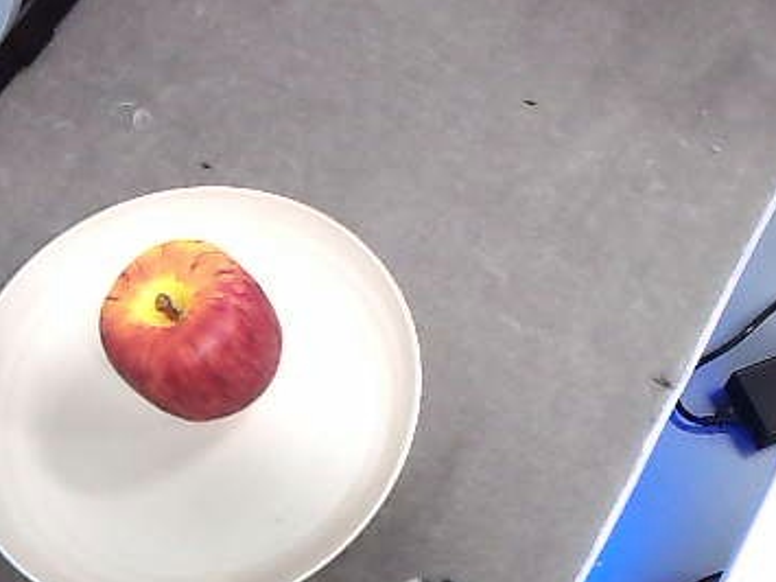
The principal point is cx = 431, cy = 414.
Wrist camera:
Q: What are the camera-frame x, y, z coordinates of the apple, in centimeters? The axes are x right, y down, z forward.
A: (-9.4, -3.5, 38.6)
